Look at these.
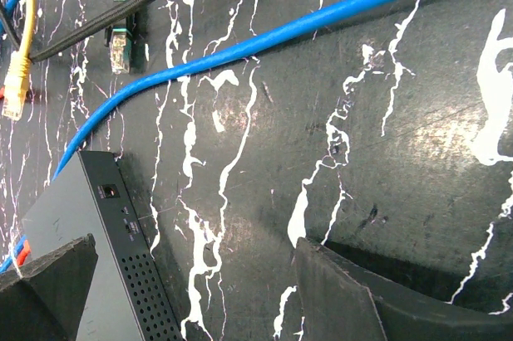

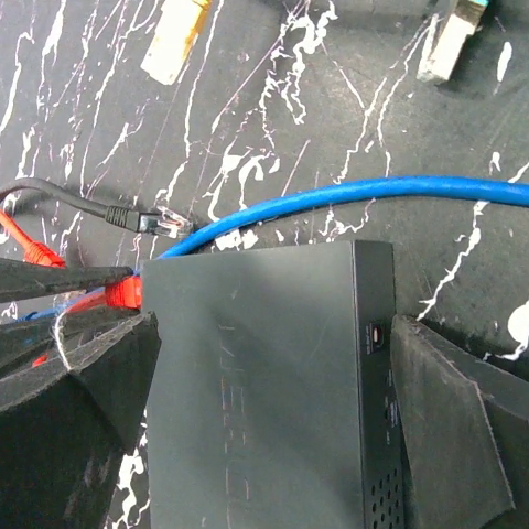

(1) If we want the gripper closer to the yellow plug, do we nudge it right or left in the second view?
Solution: left
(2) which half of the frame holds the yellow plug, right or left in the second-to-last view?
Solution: left
